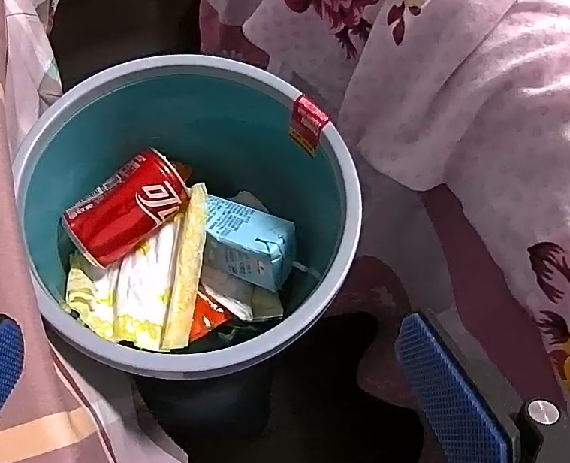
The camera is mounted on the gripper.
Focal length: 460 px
Tell me the depth offset from the spot at <490, 226> to the spot at <95, 152>.
=> The front-to-back separation from the spot at <490, 226> back to the spot at <95, 152> is 83 mm.
At what distance from the camera does the spot at <26, 55> appear?
=> Looking through the camera, the spot at <26, 55> is about 421 mm away.
Distance from camera to the spot at <153, 455> minus distance to the spot at <435, 70>: what is it?
=> The additional distance from the camera to the spot at <153, 455>, beyond the spot at <435, 70>, is 57 mm.
Please compare the spot at <477, 145> and the spot at <107, 295> and say which is nearer to the camera.
=> Between the spot at <477, 145> and the spot at <107, 295>, the lens is nearest to the spot at <477, 145>.
